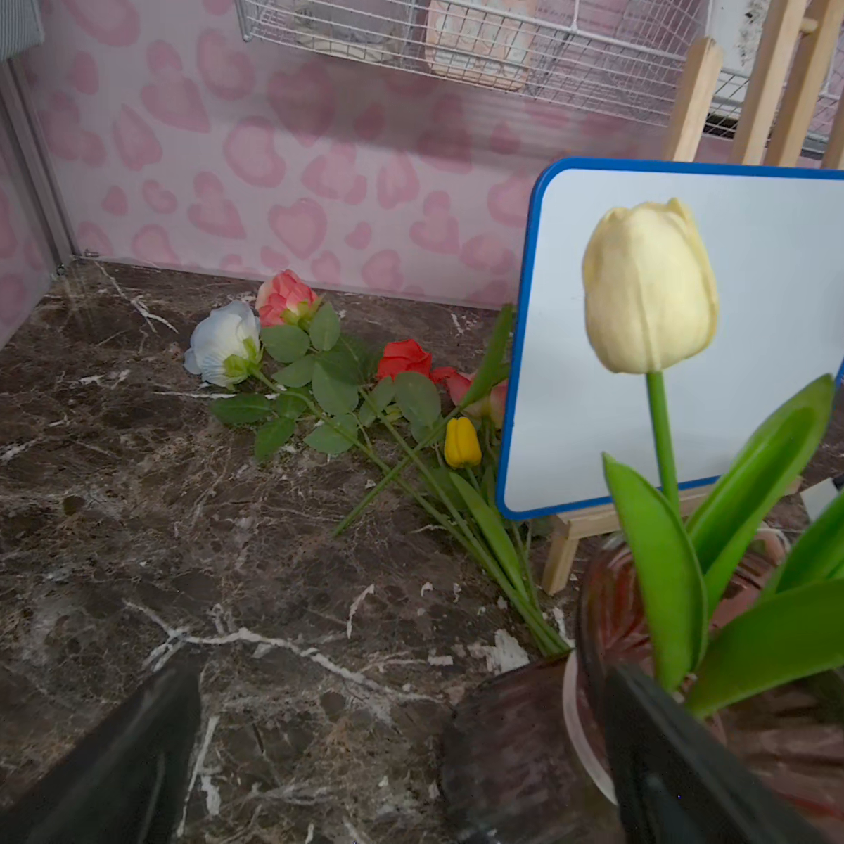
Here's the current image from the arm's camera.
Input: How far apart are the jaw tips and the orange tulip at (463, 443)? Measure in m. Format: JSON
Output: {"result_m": 0.347}
